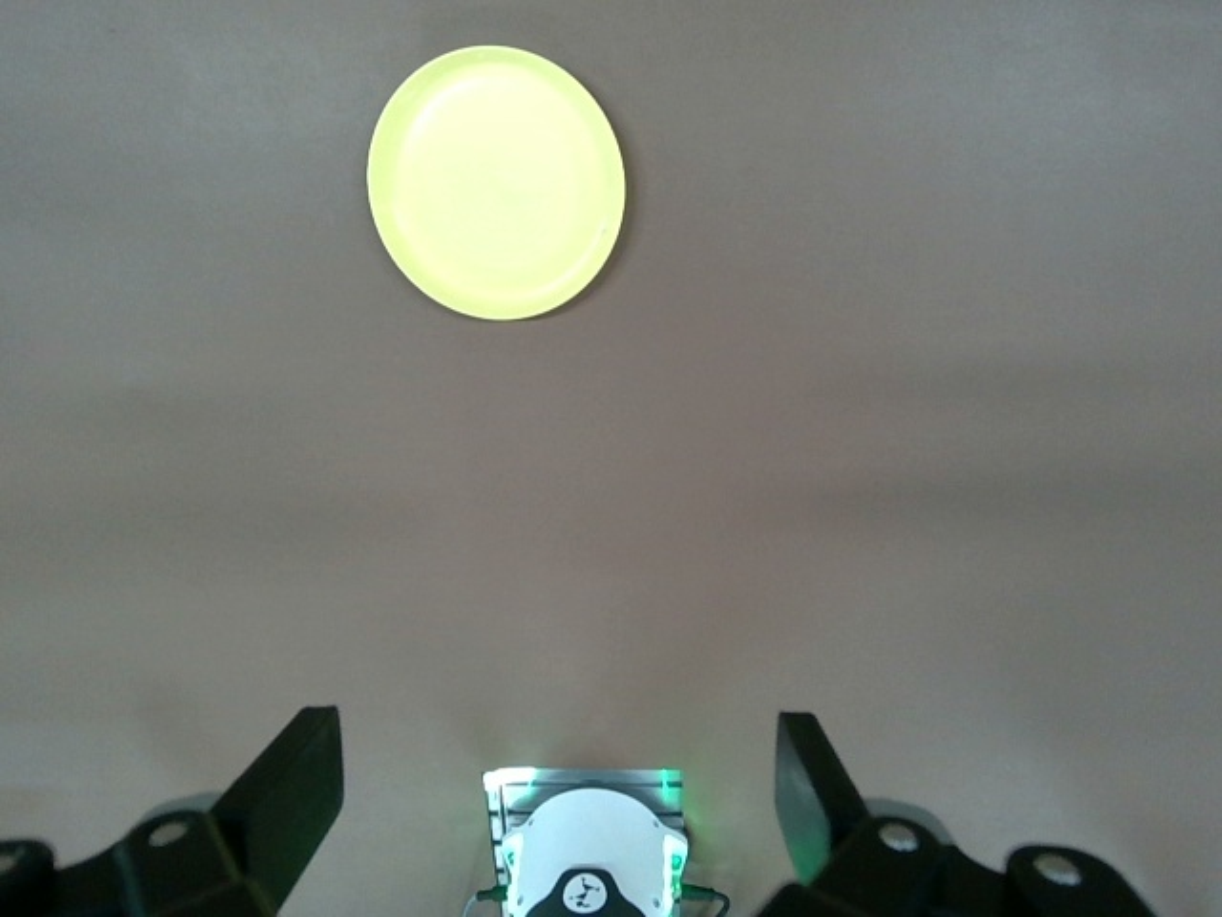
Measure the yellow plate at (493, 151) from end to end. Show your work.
Actual size ≈ 18.6 cm
Edges: (497, 46), (497, 319)
Size in pixels = 319 - 46 = 273 px
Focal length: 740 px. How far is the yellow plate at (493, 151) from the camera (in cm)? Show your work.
Distance = focal length · actual size / size in pixels = 740 · 18.6 / 273 = 50.4 cm
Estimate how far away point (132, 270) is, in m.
0.571
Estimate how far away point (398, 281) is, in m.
0.567
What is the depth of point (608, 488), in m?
0.616
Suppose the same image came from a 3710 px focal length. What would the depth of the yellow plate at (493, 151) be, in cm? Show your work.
Distance = focal length · actual size / size in pixels = 3710 · 18.6 / 273 = 252.8 cm
